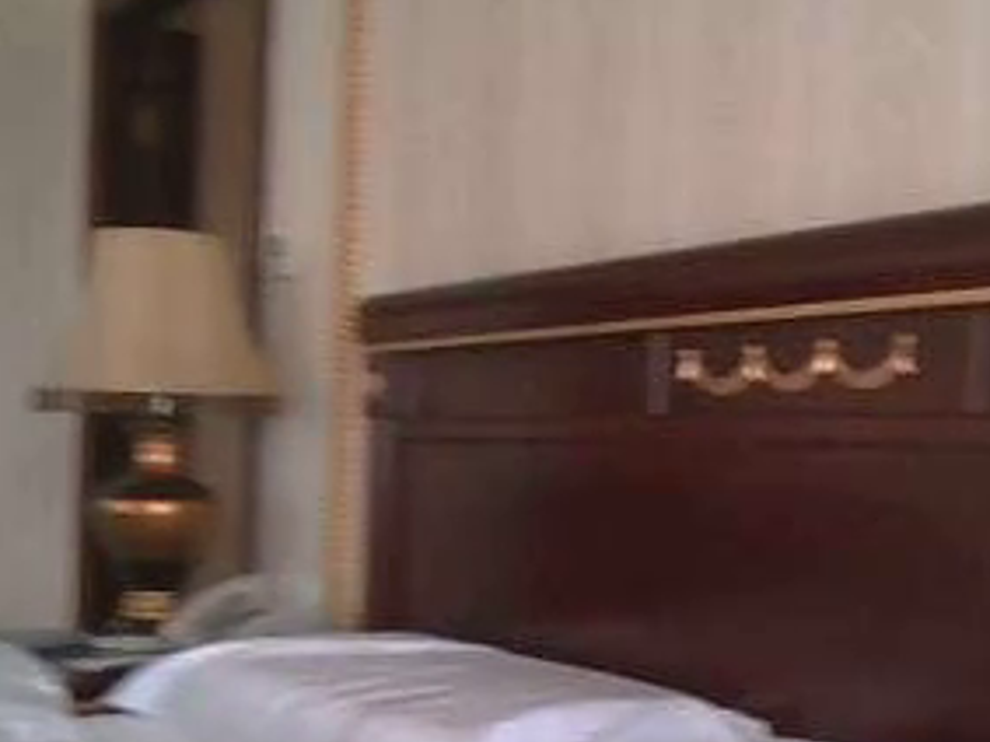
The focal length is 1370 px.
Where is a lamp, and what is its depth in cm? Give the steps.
Pixel: (159, 344)
Edges: (109, 559), (207, 237)
Size in pixels = sqrt((207 - 109)^2 + (559 - 237)^2) = 337 px
Actual size ≈ 59.3 cm
Distance = focal length * actual size / size in pixels = 1370 * 59.3 / 337 = 241.1 cm
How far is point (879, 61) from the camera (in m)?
1.42
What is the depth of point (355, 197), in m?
2.33
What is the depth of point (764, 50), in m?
1.56
